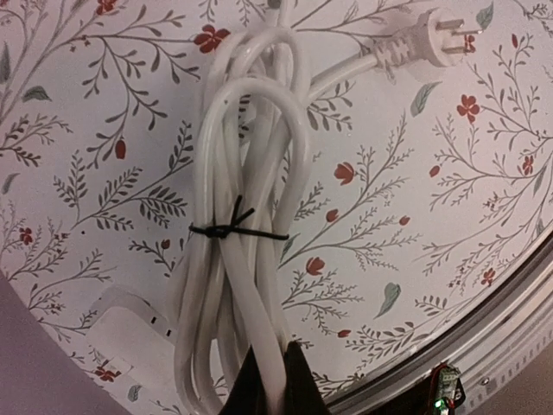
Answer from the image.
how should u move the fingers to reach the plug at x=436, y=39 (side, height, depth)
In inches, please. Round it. right by 4, then up by 5, then forward by 4
